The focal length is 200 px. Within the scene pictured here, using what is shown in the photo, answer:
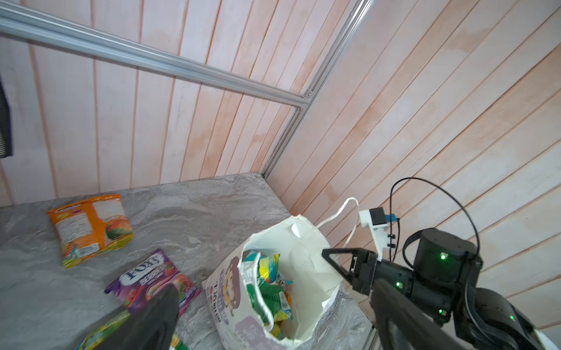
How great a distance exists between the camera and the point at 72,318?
354 mm

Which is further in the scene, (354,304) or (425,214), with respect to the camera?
(354,304)

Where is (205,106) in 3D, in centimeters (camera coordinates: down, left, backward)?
(-19.2, 19.8, -55.1)

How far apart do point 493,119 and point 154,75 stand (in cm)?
80.3

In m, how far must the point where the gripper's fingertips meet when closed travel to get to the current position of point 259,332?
0.244

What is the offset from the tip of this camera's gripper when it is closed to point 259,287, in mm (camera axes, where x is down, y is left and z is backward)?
(164, 35, -321)

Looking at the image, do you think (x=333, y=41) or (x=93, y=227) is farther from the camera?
(x=333, y=41)

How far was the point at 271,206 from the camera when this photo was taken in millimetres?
809

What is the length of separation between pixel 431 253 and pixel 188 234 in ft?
1.820

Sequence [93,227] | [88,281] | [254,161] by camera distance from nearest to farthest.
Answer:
[88,281], [93,227], [254,161]

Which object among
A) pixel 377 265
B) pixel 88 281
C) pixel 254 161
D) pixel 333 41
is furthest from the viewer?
pixel 254 161

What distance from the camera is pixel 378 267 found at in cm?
33.6

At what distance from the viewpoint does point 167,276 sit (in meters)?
0.438

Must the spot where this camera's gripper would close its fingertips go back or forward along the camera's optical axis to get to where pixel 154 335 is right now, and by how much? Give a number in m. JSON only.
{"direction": "back", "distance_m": 0.019}

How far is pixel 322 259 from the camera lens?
411 mm

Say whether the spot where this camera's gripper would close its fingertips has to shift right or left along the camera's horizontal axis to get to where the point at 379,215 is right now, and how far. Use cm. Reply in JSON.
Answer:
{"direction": "right", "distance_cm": 19.4}

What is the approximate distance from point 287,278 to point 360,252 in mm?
194

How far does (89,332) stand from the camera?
13.85 inches

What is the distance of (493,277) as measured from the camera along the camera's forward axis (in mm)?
516

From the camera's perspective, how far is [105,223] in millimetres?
447

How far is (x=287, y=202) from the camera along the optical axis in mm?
917

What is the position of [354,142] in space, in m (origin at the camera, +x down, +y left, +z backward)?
(-0.123, -0.278, -0.696)

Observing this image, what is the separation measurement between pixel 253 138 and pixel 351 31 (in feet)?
1.531

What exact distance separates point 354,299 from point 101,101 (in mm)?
946

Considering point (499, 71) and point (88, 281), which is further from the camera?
point (499, 71)

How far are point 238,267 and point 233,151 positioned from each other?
487 mm

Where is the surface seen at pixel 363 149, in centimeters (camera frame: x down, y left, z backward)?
(-9.6, -30.4, -67.8)
